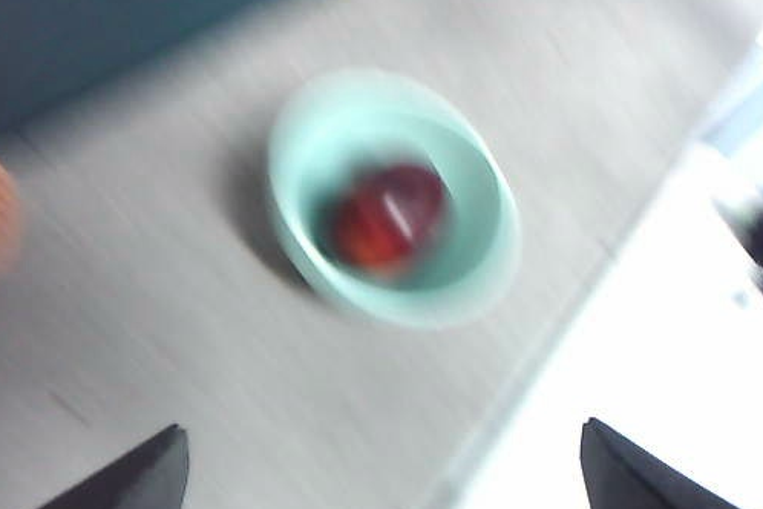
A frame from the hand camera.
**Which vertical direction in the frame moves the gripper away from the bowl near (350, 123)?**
down

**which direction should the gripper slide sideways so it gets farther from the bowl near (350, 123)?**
right

